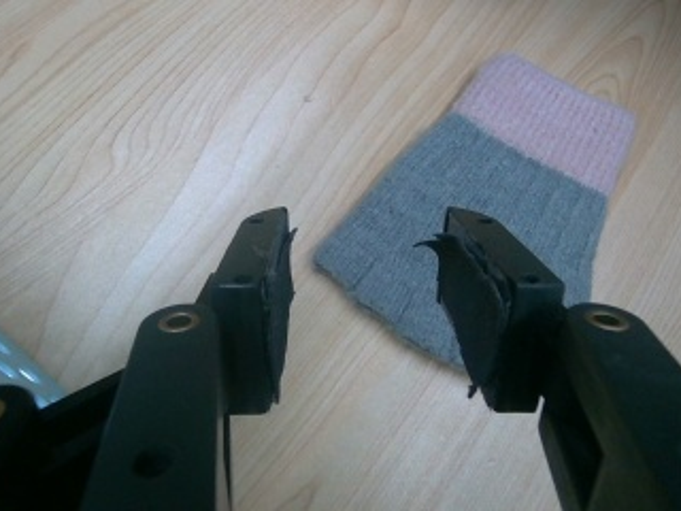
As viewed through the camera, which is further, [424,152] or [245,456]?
[424,152]

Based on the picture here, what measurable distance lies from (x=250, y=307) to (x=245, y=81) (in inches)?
7.00

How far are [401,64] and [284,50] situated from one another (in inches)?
2.41

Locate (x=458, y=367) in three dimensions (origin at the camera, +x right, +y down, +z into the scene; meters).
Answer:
(0.048, 0.046, 0.190)

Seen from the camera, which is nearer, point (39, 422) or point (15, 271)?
point (39, 422)

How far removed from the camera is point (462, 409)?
18.7 centimetres

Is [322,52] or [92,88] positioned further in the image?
[322,52]

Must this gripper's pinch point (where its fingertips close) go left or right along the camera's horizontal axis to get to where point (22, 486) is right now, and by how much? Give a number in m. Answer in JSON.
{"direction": "left", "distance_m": 0.047}

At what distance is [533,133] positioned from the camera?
22.0 cm

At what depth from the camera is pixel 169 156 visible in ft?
0.685

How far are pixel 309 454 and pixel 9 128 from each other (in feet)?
0.631

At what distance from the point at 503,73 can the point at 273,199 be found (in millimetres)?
134

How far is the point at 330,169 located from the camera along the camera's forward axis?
0.216 meters

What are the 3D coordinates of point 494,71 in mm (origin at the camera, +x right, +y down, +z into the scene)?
(79, -94, 236)

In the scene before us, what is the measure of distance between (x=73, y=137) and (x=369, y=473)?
0.192m

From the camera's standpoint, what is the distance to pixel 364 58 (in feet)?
0.790

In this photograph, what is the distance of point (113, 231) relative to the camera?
194 millimetres

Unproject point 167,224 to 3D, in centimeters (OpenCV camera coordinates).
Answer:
(-7.5, -1.3, 19.8)

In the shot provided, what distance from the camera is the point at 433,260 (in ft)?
0.651

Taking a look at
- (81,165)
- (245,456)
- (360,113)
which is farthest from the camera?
(360,113)

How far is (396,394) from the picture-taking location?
0.185 meters

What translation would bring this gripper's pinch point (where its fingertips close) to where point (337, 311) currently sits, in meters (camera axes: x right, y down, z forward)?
(-0.010, 0.022, 0.082)

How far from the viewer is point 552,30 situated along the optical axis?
265 mm

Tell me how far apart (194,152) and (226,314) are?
0.495 ft

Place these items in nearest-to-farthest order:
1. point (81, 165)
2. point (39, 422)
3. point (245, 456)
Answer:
point (39, 422) → point (245, 456) → point (81, 165)

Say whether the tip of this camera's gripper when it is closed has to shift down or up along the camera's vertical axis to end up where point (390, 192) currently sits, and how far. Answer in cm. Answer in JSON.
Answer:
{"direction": "up", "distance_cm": 3.0}

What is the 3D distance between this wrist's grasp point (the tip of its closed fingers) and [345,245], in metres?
0.085
